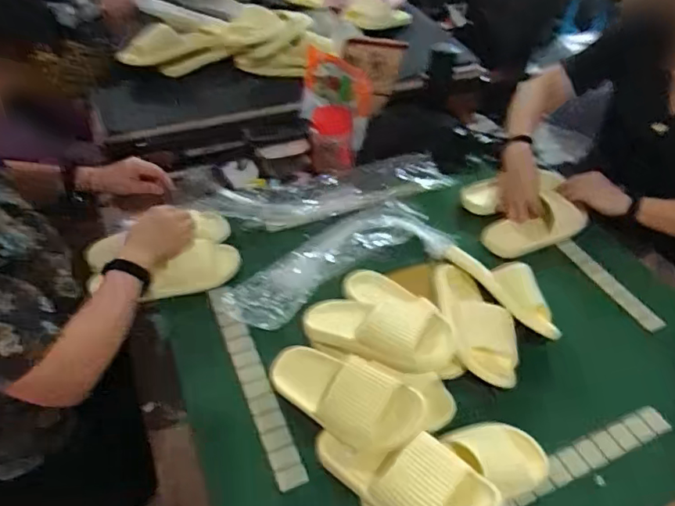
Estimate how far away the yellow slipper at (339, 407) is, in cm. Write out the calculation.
Opposite edges: (274, 360), (417, 435)
Real span parallel to the image plane ≈ 22.7 cm
Span in pixels = √((417 − 274)² + (435 − 360)²) = 161 px
Focal length ≈ 540 px
Distance = focal length × real span / span in pixels = 540 × 22.7 / 161 = 76.1 cm
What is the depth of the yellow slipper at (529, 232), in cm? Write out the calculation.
Opposite edges: (494, 255), (574, 204)
Real span parallel to the image plane ≈ 19.4 cm
Span in pixels = √((574 − 494)² + (255 − 204)²) = 95 px
Distance = focal length × real span / span in pixels = 540 × 19.4 / 95 = 110.3 cm
